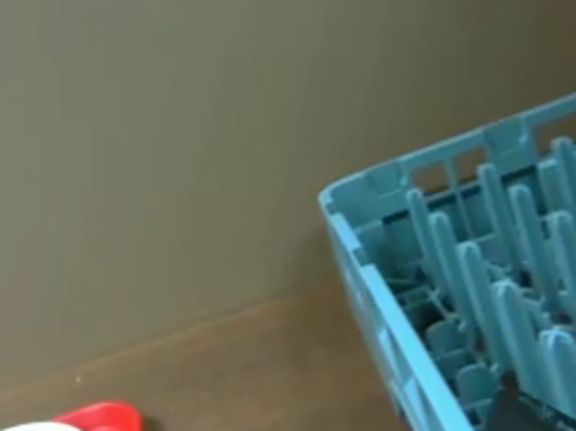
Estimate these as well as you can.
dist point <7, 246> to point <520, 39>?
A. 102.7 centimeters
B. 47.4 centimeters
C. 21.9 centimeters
B. 47.4 centimeters

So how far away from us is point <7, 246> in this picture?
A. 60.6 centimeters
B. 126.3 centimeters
A. 60.6 centimeters

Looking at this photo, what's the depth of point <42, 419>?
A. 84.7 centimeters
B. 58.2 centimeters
B. 58.2 centimeters

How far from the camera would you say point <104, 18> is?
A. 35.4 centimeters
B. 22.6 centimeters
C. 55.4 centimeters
C. 55.4 centimeters

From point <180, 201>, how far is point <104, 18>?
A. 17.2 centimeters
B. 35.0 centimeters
A. 17.2 centimeters

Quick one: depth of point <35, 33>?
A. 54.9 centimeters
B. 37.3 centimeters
A. 54.9 centimeters

